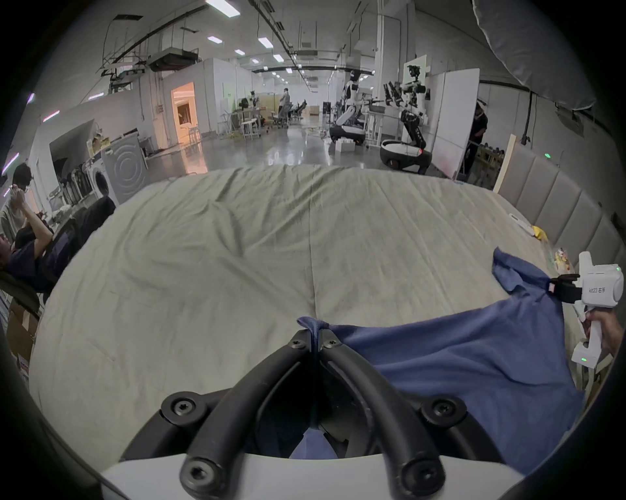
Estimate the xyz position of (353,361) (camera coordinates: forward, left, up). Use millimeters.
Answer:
(71, -18, -49)

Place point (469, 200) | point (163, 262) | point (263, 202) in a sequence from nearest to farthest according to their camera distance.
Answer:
point (163, 262), point (263, 202), point (469, 200)

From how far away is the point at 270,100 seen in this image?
15.046 feet

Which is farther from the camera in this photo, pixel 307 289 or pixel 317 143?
pixel 317 143

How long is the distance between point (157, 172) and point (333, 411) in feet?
15.903

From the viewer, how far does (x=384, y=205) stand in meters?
0.450

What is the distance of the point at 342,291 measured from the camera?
0.857ft

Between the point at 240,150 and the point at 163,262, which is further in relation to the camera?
the point at 240,150

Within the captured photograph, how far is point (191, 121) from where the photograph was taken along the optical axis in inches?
179.03

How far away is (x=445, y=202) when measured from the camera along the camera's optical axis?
1.647 ft

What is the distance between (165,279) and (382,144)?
2.762 metres

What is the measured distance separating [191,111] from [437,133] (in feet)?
23.730

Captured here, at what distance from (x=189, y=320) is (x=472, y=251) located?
1.867 ft

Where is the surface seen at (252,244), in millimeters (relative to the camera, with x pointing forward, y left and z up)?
(330, 111, 11)

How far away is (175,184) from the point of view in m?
0.597

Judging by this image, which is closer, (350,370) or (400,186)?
(350,370)

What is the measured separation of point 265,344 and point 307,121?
6.507 m

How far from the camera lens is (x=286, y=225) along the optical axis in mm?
374

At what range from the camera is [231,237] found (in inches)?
13.46

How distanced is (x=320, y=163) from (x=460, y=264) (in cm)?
248.0

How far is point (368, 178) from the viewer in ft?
1.947

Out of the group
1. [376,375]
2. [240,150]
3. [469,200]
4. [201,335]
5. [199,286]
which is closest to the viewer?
[376,375]

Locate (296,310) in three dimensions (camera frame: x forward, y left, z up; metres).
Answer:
(0.238, 0.022, -0.079)
